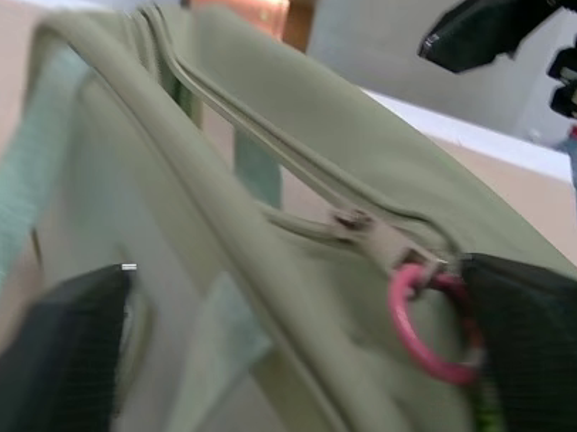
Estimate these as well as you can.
<question>Check whether point [560, 165] lies at a greater depth than point [246, 87].</question>
<answer>Yes</answer>
<question>What's the z-distance of point [120, 353] from the camera?</question>
<answer>Approximately 8.6cm</answer>
<question>Quick one: depth of point [97, 103]?</question>
<answer>Approximately 14.8cm</answer>
<question>Point [297, 141] vs point [488, 159]: is the first one nearer the camera?</question>
<answer>Yes</answer>
<question>Estimate the distance between the camera and point [357, 179].</question>
<answer>Approximately 14.1cm</answer>
<question>How much is the distance from point [120, 353] to point [560, 165]?</question>
<answer>Approximately 66.4cm</answer>
